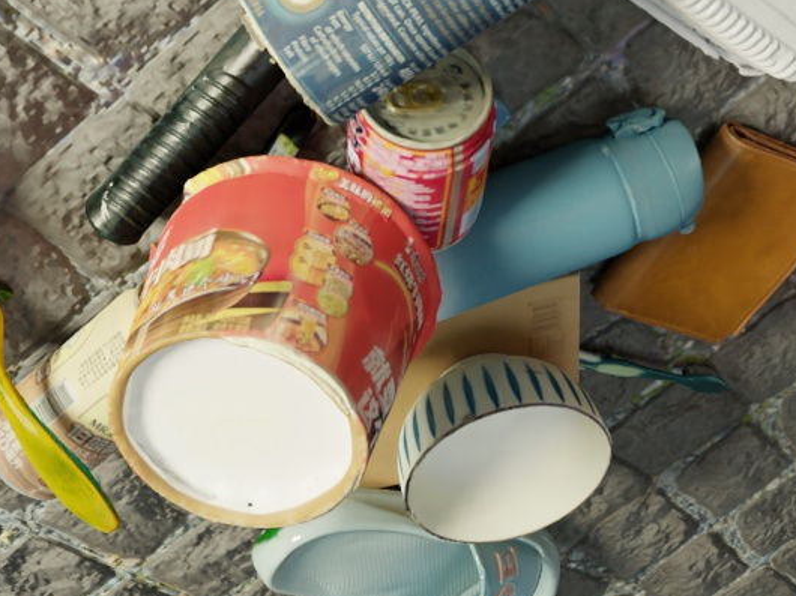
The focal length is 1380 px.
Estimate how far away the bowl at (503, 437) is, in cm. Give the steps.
Opposite edges: (396, 451), (611, 450)
True size ~ 11.9 cm
Size in the image = sqrt((611 - 396)**2 + (451 - 450)**2) = 215 px
Distance from the camera = focal length * true size / size in the image = 1380 * 11.9 / 215 = 76.4 cm
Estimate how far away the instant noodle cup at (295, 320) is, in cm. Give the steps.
Opposite edges: (349, 170), (183, 510)
True size ~ 16.4 cm
Size in the image = sqrt((349 - 183)**2 + (510 - 170)**2) = 378 px
Distance from the camera = focal length * true size / size in the image = 1380 * 16.4 / 378 = 59.9 cm
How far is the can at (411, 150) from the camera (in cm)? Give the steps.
Opposite edges: (351, 170), (490, 77)
True size ~ 7.7 cm
Size in the image = sqrt((490 - 351)**2 + (170 - 77)**2) = 167 px
Distance from the camera = focal length * true size / size in the image = 1380 * 7.7 / 167 = 63.6 cm
